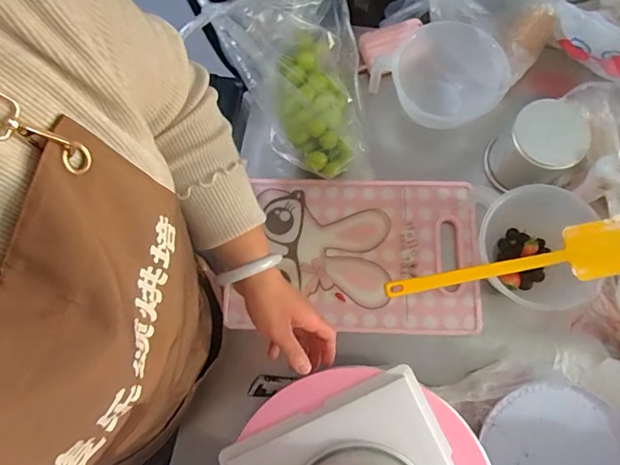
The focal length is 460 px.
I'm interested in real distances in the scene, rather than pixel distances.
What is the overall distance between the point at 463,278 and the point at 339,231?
7.46 inches

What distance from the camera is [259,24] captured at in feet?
1.969

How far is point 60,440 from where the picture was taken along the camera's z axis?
0.291 meters

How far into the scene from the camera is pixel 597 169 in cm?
59.5

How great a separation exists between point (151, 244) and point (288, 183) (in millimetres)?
359

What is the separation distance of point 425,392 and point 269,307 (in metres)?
0.199

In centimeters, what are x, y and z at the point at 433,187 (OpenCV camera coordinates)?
(18.1, -6.6, 67.8)

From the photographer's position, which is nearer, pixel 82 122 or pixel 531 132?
pixel 82 122

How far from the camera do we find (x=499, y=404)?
60.5 centimetres

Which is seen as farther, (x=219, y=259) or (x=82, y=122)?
(x=219, y=259)

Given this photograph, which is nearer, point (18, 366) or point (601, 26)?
point (18, 366)

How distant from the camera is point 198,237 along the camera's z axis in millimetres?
476

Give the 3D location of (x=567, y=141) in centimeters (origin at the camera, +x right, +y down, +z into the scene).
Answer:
(34.0, -12.0, 60.8)

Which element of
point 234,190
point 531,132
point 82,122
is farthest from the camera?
point 531,132

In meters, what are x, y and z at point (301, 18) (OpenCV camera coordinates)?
(-0.012, -0.290, 0.623)

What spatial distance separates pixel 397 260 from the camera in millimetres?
655

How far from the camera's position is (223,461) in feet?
1.610

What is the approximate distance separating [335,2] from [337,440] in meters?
0.567

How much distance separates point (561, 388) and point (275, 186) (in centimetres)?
47.8

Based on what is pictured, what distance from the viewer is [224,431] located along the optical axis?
0.746 metres

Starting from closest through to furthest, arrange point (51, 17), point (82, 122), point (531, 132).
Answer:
point (51, 17)
point (82, 122)
point (531, 132)

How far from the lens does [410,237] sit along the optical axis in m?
0.661
